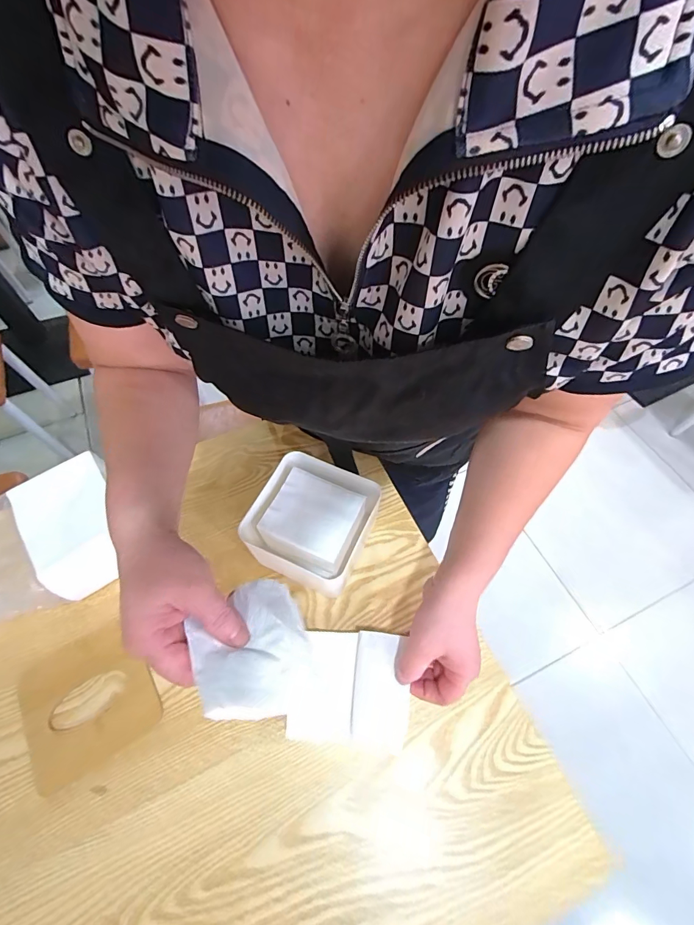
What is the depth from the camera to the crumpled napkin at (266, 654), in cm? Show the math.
Edges: (254, 580), (254, 721)
Actual span across the view ≈ 9.4 cm
Span in pixels = 721 − 580 = 141 px
Focal length ≈ 410 px
Distance = focal length × actual span ÷ span in pixels = 410 × 9.4 ÷ 141 = 27.3 cm
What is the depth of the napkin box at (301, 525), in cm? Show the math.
Edges: (332, 465), (283, 576)
Actual span across the view ≈ 14.7 cm
Span in pixels = √((332 − 283)² + (576 − 465)²) = 121 px
Distance = focal length × actual span ÷ span in pixels = 410 × 14.7 ÷ 121 = 49.8 cm
